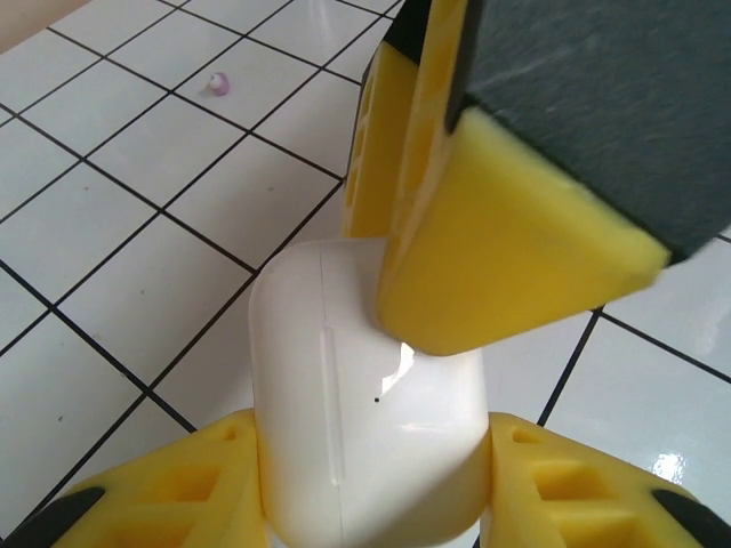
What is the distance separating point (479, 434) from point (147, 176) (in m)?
0.360

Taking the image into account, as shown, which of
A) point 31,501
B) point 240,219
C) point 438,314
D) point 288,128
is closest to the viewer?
point 438,314

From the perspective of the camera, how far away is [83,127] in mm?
396

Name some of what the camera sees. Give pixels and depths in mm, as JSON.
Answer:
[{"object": "white charging case", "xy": [344, 422], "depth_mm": 76}]

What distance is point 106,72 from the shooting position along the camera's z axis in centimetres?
43.3

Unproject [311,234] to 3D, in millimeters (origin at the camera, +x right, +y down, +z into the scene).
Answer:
(-37, -30, 324)

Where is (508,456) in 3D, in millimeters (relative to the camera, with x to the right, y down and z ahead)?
(23, 29, 72)

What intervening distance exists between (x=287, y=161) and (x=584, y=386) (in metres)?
0.265

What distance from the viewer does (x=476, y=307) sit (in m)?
0.065

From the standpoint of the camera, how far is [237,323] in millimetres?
293

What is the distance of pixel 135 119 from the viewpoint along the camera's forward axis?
1.312ft

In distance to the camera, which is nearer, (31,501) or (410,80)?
(410,80)

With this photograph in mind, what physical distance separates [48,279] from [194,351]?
130mm

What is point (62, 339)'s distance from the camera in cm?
29.3

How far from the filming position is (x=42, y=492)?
24.7 centimetres

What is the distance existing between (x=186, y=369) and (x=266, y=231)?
110mm

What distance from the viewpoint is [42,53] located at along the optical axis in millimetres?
455

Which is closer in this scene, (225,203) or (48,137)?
(225,203)
